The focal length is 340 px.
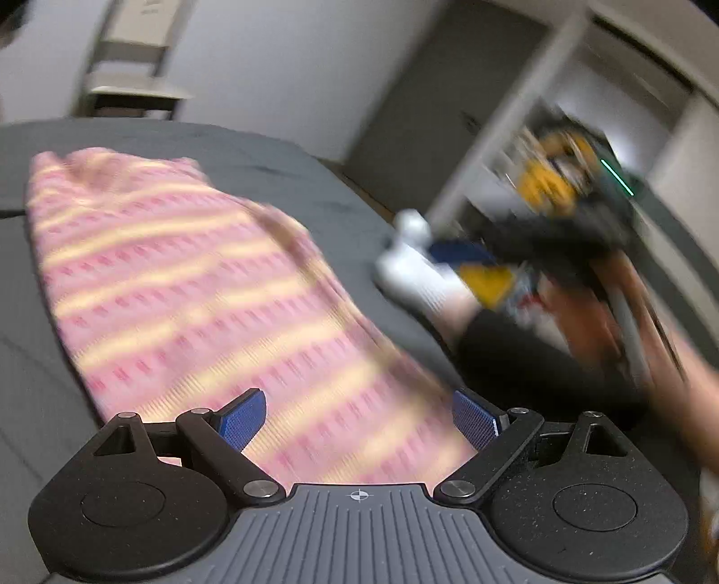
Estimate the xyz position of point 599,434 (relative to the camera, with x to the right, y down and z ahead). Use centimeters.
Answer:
(7.2, 3.7, 7.8)

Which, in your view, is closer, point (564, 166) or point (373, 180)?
point (564, 166)

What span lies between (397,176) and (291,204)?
6.705 ft

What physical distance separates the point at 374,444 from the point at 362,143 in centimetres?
260.0

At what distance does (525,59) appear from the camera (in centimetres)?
164.6

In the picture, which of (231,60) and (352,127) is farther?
(352,127)

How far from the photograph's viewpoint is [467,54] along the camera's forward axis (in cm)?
182.4

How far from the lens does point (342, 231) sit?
512mm

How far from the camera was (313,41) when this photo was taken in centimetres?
148.5

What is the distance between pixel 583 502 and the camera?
4.7cm

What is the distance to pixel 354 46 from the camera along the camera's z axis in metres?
1.68

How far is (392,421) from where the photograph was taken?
0.829 feet

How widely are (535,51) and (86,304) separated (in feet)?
8.87

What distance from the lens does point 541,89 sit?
1.29 metres

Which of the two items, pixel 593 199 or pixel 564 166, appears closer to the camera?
pixel 593 199

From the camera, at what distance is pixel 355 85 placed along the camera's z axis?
1956 millimetres

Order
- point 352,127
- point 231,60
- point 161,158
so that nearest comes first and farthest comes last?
1. point 161,158
2. point 231,60
3. point 352,127

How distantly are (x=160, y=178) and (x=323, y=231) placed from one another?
246 mm

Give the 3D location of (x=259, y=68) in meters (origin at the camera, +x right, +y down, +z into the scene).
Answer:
(-0.559, -1.335, 1.434)

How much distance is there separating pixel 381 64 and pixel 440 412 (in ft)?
8.10

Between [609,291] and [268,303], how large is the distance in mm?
277

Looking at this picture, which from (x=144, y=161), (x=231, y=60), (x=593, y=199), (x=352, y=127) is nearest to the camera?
(x=593, y=199)

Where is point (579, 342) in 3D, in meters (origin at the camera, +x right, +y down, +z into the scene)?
(0.171, 0.024, 0.223)
